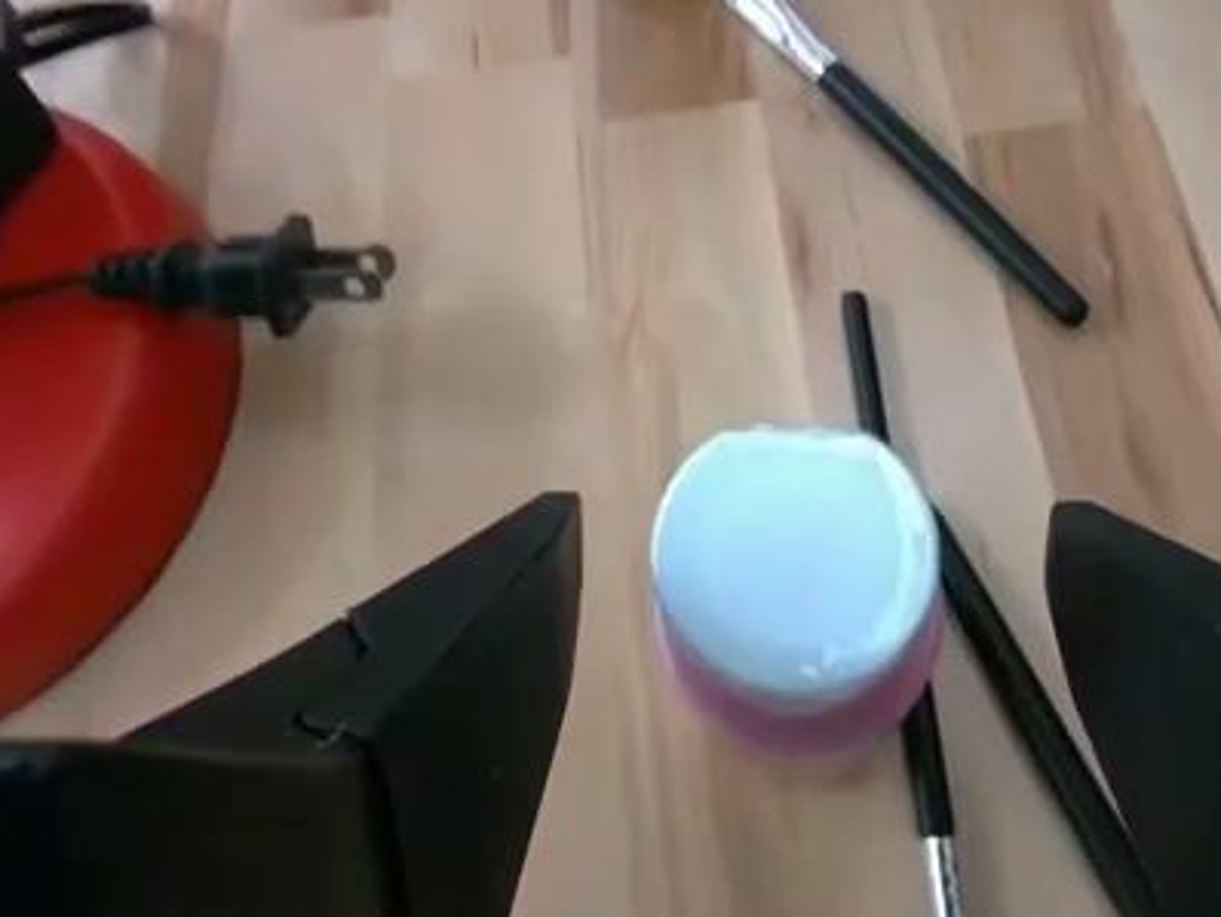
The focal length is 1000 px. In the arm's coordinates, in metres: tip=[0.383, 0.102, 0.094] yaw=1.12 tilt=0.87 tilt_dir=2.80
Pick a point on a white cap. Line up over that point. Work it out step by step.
White cap: pixel (796, 519)
Spot straight below the gripper: (822, 561)
Error right in the picture ~ -0.002 m
Error up in the picture ~ -0.001 m
Picture right, in the arm's axes = (cos(yaw), sin(yaw)) = (cos(1.12), sin(1.12)) = (0.436, 0.900)
Picture up, in the arm's axes = (-sin(yaw), cos(yaw)) = (-0.900, 0.436)
Move = error right * picture right + error up * picture up = -0.002 * (0.436, 0.900) + (-0.001) * (-0.900, 0.436) = (0.000, -0.002) m
Target = tip + move = (0.383, 0.102) + (0.000, -0.002) = (0.383, 0.100) m
Distance to move = sqrt(0.000**2 + (-0.002)**2) = 0.002 m
Lined up before moving (within 0.02 m)? 0.002 < 0.02, so yes
